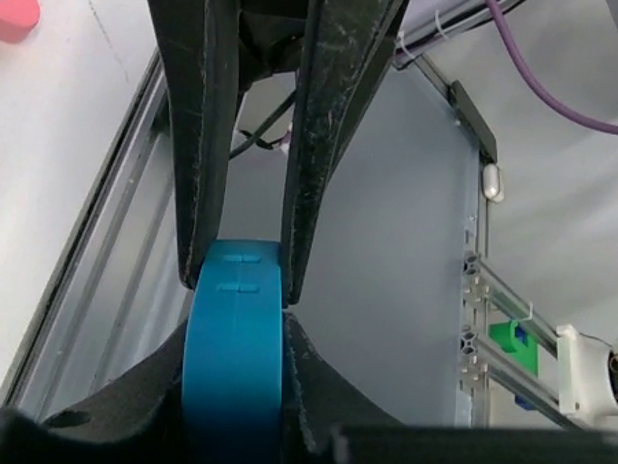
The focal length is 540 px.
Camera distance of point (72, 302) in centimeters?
36cm.
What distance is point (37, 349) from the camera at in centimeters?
33cm.
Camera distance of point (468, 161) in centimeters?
90cm.
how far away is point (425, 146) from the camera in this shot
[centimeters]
80cm.
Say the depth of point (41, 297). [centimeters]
34cm.
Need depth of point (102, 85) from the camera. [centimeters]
42cm.
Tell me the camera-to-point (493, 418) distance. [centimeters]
77cm.
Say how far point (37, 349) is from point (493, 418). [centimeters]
65cm.
